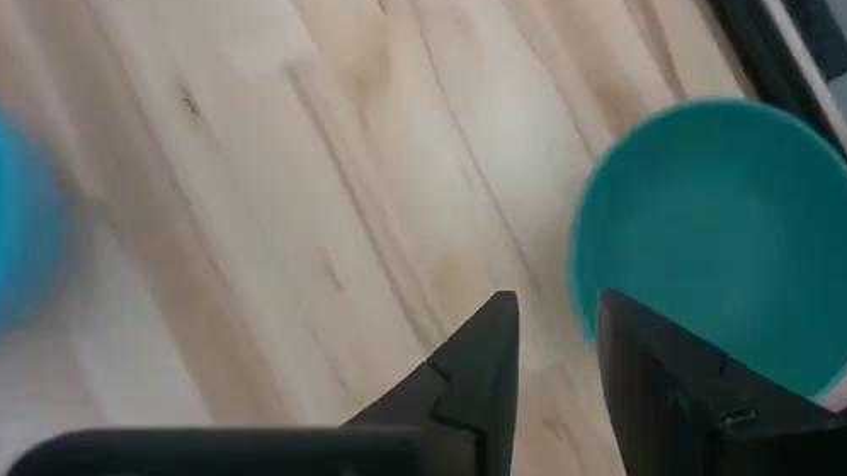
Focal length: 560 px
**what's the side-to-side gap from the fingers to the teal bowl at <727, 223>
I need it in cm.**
11.1 right

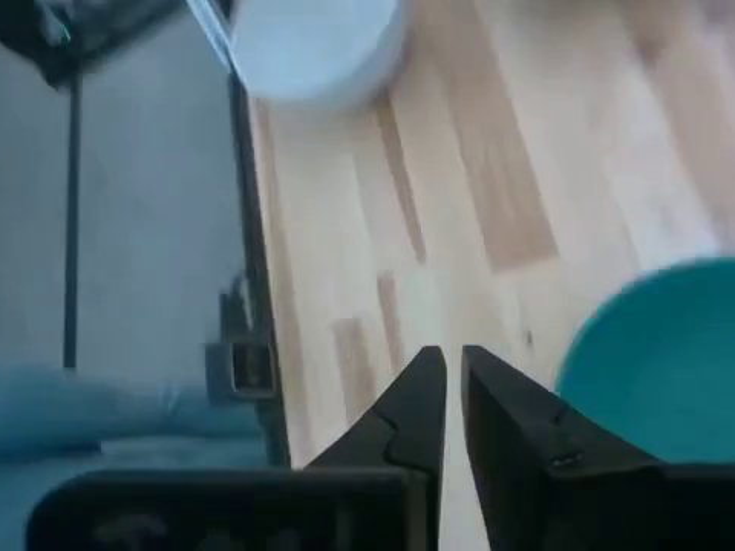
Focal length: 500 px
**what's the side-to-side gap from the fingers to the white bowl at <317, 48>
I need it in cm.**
8.9 left

